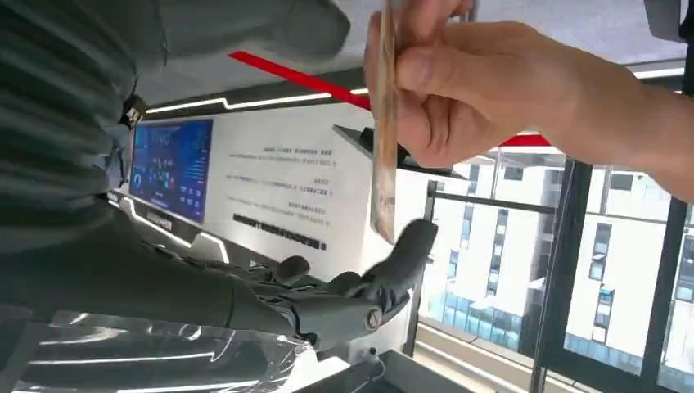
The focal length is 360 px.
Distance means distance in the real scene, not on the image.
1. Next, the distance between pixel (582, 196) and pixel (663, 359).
About 122 cm.
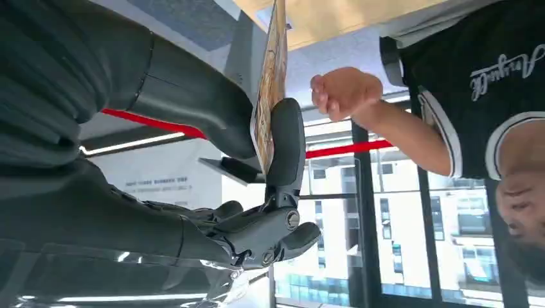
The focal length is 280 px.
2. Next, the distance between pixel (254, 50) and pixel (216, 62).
About 97 cm.
